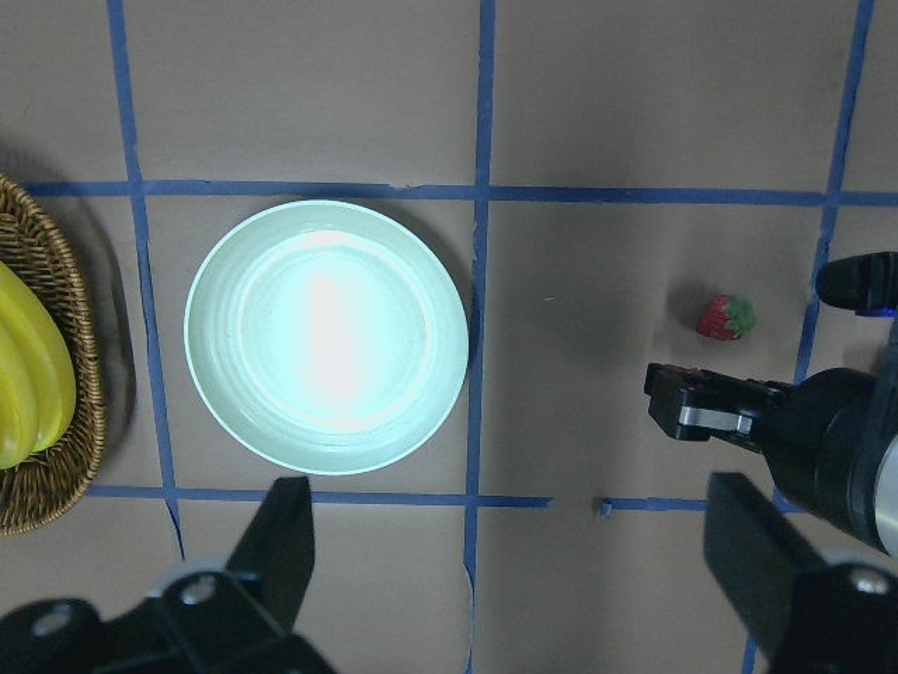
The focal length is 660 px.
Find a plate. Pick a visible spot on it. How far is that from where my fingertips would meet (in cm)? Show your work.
Where the fingertips would meet: at (507, 493), depth ≈ 15.9 cm
Plate: at (326, 326), depth ≈ 46.9 cm
Forward = object depth − fingertip depth = 46.9 − 15.9 = 31.0 cm
Right of the fingertips ≈ -10.7 cm
Down from the fingertips ≈ -4.4 cm
Distance = √(forward² + right² + down²) = √(31.0² + (-10.7)² + (-4.4)²) = 33.1 cm
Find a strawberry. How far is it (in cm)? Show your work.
Position in the image: (727, 319)
Opposite edges: (718, 339), (740, 296)
Size in pixels = √((740 − 718)² + (339 − 296)²) = 48 px
True size ≈ 3.2 cm
Depth = focal length × true size / size in pixels = 660 × 3.2 / 48 = 44.0 cm
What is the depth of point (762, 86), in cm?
42.7
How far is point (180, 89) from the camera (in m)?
0.43
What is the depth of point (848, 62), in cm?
42.2
